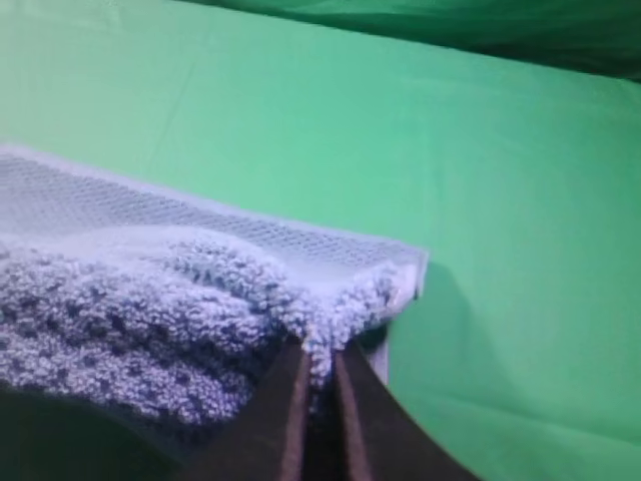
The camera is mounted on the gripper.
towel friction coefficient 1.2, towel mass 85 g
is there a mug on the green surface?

No, no mug there.

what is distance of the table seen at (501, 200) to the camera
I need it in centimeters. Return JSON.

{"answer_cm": 50.4}

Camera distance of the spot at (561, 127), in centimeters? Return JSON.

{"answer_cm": 53.9}

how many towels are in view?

There is one towel.

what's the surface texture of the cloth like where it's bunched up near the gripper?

It has a nubby, looped terry texture.

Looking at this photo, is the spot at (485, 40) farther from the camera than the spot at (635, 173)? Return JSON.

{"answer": true}

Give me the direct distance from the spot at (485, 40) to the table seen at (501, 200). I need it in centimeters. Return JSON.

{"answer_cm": 19.0}

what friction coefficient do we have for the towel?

The towel's friction coefficient is 1.2.

